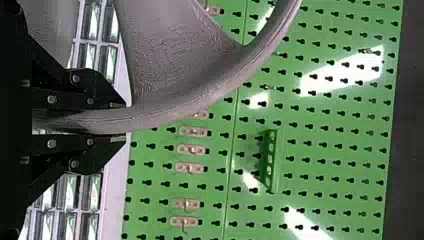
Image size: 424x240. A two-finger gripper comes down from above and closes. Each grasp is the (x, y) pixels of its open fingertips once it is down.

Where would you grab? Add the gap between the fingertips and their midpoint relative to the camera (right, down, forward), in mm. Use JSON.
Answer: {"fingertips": [[261, 151], [286, 156]], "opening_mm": 70, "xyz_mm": [163, 87, 580]}

